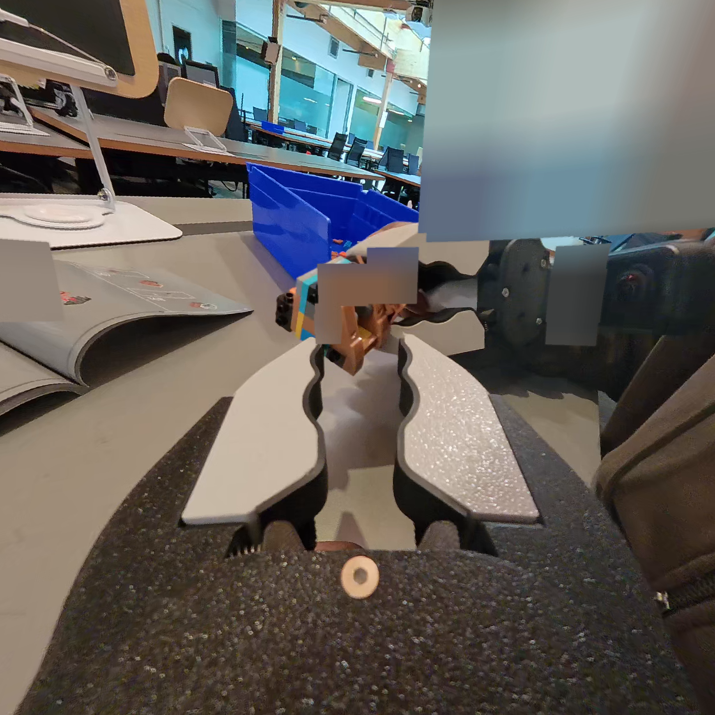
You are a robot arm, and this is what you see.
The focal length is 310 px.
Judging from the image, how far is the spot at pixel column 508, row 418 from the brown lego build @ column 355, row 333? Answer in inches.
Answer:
2.9 inches
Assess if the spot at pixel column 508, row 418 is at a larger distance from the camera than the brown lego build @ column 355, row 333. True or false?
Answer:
false
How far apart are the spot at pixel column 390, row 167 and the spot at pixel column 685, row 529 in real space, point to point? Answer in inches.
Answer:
201.2 inches
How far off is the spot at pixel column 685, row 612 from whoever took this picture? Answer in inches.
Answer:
5.2 inches
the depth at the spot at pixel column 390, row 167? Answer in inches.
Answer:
175.4 inches
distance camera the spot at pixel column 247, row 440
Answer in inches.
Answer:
3.1 inches
